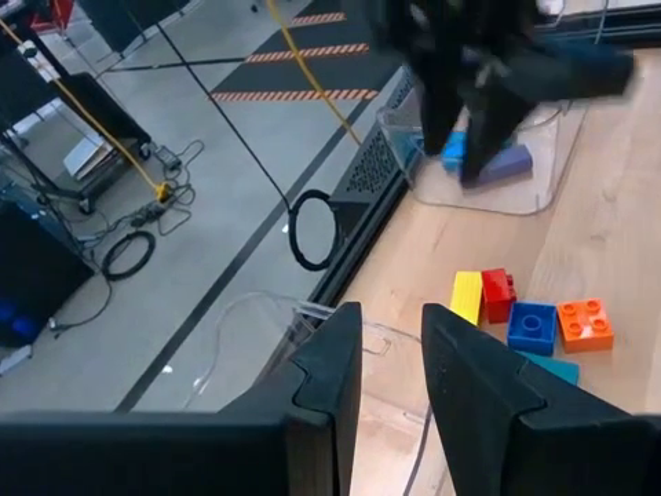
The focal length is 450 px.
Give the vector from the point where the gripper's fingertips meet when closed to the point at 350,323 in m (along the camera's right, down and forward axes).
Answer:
(-0.011, -0.005, -0.017)

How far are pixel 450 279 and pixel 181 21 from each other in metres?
5.503

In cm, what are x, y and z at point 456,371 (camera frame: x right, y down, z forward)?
(2.3, 2.2, 7.9)

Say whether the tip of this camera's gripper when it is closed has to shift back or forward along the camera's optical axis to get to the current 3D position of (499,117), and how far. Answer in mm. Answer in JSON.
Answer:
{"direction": "forward", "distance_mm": 146}

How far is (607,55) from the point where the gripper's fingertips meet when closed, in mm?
171

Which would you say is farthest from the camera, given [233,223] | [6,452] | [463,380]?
[233,223]

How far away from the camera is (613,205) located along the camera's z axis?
0.390 meters

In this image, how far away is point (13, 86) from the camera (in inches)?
97.73

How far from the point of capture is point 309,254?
1.633 meters

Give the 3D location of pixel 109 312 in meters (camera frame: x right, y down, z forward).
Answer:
(-0.958, 0.279, 1.971)

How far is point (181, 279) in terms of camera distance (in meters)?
1.948

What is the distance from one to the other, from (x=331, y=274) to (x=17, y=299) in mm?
2098

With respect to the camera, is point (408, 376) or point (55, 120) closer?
point (408, 376)

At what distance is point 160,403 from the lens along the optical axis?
60.06 inches

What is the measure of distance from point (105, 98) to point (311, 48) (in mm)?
1372

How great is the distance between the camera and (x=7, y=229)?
6.425 feet

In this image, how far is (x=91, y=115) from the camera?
263.0 centimetres

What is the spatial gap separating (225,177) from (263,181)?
290mm

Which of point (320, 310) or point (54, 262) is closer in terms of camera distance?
point (320, 310)

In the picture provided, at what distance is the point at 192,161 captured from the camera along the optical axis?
2658 mm

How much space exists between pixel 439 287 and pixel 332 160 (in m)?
1.785

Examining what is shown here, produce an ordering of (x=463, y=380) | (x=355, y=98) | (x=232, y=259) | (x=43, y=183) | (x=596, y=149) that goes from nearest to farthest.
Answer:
1. (x=463, y=380)
2. (x=596, y=149)
3. (x=232, y=259)
4. (x=355, y=98)
5. (x=43, y=183)

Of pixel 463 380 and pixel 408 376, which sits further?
pixel 408 376

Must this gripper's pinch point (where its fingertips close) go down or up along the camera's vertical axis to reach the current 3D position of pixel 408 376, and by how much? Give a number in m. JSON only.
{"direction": "down", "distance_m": 0.083}

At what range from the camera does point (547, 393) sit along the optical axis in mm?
62

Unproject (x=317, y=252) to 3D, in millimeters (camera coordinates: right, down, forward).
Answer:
(-45, 18, 1625)

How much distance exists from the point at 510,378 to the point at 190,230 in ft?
7.270
